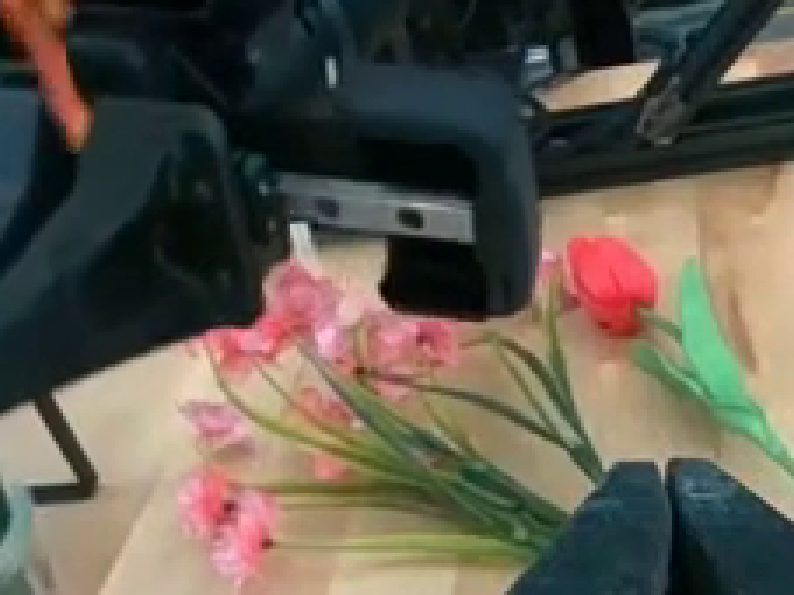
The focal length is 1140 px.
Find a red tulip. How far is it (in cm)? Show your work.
Position in the image: (610, 274)
Endpoints: (612, 239), (612, 334)
Size in the image = 334 - 239 = 95 px
Real size ~ 4.3 cm
Depth = focal length * real size / size in the image = 1140 * 4.3 / 95 = 51.6 cm
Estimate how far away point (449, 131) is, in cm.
23.9
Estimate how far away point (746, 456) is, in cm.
41.6
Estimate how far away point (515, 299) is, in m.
0.262
